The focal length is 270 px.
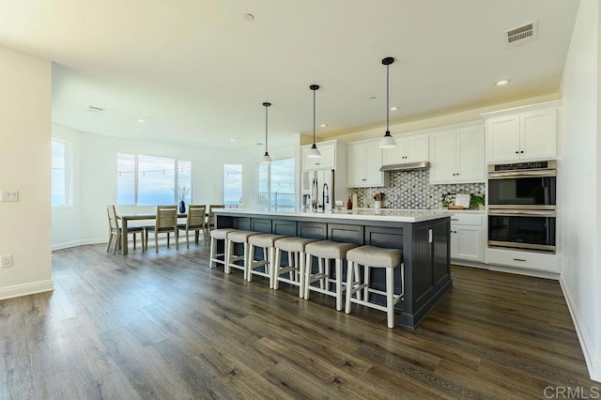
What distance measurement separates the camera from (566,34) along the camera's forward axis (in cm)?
254

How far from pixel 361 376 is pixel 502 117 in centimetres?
410

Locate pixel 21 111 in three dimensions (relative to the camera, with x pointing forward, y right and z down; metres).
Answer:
(2.97, -3.03, -0.96)

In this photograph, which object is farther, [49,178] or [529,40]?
[49,178]

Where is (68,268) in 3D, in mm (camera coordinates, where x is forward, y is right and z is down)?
(4184, -3556, 1042)

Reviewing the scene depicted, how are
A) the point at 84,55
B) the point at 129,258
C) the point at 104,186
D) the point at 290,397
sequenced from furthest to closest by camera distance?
the point at 104,186
the point at 129,258
the point at 84,55
the point at 290,397

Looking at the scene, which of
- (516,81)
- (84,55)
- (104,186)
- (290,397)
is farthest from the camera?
(104,186)

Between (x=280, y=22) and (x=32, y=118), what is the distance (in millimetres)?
2950

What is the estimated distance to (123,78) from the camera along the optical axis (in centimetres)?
349

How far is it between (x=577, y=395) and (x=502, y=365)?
34 cm

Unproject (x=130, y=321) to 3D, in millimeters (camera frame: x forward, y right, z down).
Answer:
(2404, -1490, 1069)

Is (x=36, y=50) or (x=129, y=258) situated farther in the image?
(x=129, y=258)

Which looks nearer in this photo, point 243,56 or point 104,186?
point 243,56

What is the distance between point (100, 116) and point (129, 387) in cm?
516

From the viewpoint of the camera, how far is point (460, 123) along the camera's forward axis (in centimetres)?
453

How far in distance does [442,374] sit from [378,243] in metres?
1.28

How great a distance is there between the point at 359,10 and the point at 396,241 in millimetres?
2069

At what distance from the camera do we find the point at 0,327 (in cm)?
228

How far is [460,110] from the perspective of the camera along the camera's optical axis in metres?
4.68

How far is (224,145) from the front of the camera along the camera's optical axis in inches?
302

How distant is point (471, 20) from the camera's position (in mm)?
2361

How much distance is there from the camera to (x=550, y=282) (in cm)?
351

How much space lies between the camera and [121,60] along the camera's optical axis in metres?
3.05
